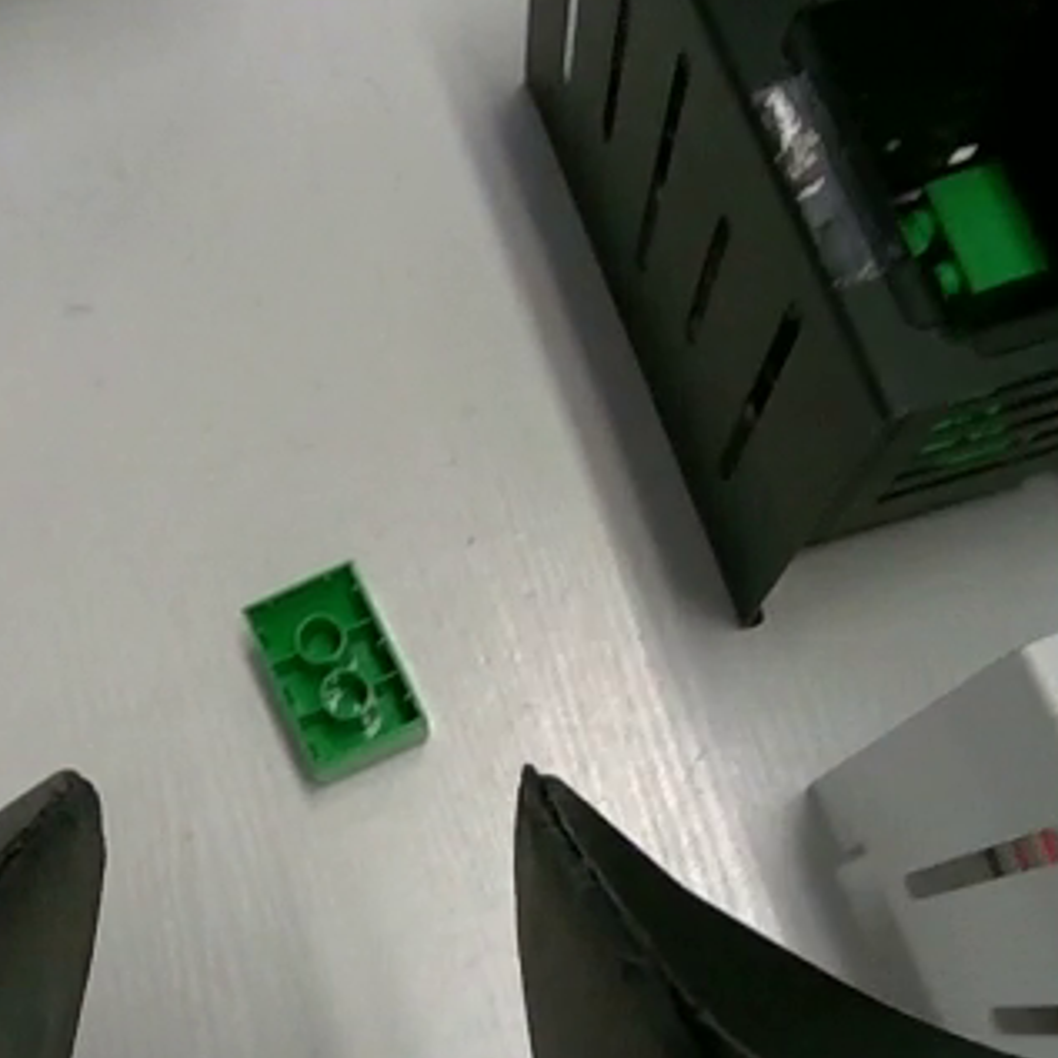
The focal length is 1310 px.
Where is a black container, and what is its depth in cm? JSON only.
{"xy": [662, 241], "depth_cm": 31.8}
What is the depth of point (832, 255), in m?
0.237
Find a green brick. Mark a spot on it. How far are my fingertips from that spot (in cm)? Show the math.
Where the fingertips would meet: at (306, 806), depth ~ 14.9 cm
Green brick: at (335, 679), depth ~ 33.5 cm
Ahead = object depth - fingertip depth = 33.5 - 14.9 = 18.6 cm
Right of the fingertips ~ 0.0 cm
Down from the fingertips ~ -1.2 cm
Straight-line distance = sqrt(ahead**2 + right**2 + down**2) = sqrt(18.6**2 + 0.0**2 + (-1.2)**2) = 18.6 cm
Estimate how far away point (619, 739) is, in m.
0.346
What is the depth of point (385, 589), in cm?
36.2
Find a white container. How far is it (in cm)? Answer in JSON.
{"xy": [996, 809], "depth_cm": 24.1}
